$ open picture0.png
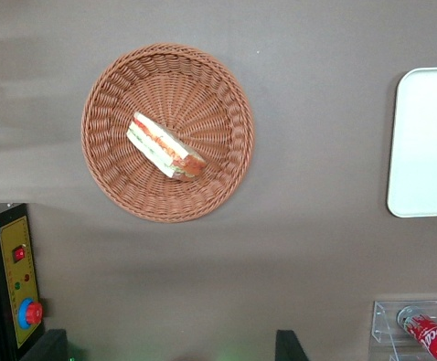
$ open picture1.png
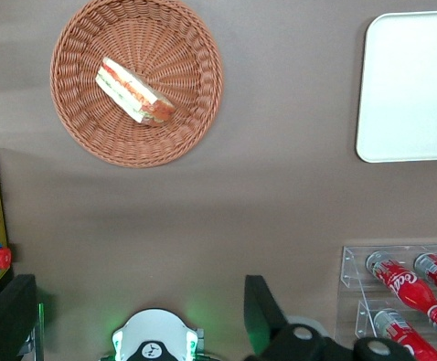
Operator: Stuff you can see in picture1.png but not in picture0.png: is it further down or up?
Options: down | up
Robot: down
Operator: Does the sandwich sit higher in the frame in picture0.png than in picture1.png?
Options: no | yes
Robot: no
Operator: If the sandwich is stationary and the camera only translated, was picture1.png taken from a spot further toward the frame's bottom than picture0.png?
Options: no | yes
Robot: yes
